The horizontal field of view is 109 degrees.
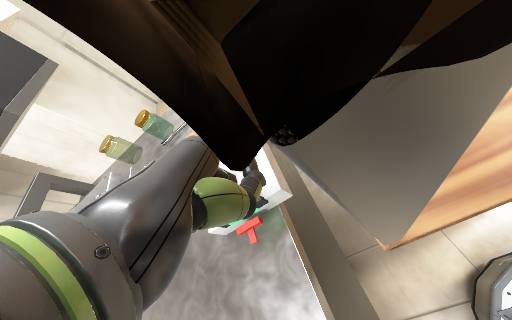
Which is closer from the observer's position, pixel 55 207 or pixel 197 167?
pixel 197 167

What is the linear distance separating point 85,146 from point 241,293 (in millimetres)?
2568

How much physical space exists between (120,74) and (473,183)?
4099mm

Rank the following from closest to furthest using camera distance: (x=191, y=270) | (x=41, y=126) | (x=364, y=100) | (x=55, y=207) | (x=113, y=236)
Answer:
(x=364, y=100)
(x=113, y=236)
(x=191, y=270)
(x=55, y=207)
(x=41, y=126)

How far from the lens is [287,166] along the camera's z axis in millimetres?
1138

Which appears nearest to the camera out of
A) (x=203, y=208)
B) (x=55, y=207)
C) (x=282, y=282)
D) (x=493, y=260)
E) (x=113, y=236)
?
(x=113, y=236)

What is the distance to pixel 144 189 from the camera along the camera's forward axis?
0.076 meters

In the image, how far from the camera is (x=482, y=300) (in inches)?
25.49

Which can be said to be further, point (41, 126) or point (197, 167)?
point (41, 126)

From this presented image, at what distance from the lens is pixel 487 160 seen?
0.272 m

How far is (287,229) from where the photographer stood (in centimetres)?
38.2

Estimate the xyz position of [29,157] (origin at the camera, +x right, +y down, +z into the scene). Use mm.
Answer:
(-1993, -22, 1629)

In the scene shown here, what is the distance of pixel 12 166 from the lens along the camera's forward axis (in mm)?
1509

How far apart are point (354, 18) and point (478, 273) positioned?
121.5 cm

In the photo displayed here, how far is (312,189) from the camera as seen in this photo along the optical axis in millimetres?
1298

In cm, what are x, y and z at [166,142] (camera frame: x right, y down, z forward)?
(-39.9, -7.8, 82.6)

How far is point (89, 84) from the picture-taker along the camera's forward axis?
8.722ft

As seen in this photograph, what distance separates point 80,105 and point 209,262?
9.823 ft

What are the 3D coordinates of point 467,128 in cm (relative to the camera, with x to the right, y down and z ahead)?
(3.5, -0.5, 3.1)

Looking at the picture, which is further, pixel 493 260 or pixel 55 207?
pixel 55 207

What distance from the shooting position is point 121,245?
0.060m

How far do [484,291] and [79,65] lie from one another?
4366 millimetres

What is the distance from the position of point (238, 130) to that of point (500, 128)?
0.449 meters
